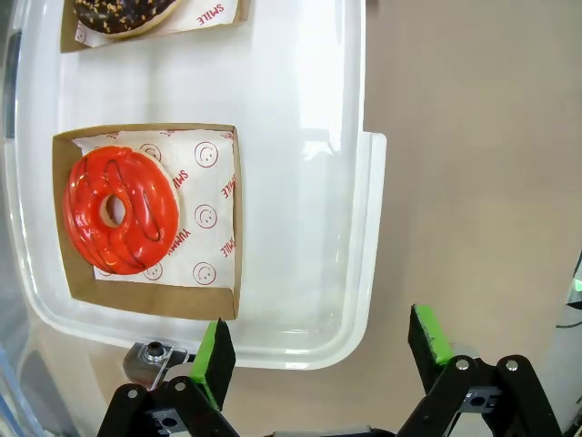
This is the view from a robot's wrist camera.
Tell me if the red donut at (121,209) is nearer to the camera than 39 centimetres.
yes

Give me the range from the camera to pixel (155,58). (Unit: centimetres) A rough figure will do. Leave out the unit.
20

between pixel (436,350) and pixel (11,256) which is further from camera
pixel (11,256)

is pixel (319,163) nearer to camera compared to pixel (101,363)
yes

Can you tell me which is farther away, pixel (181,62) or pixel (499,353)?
pixel (499,353)

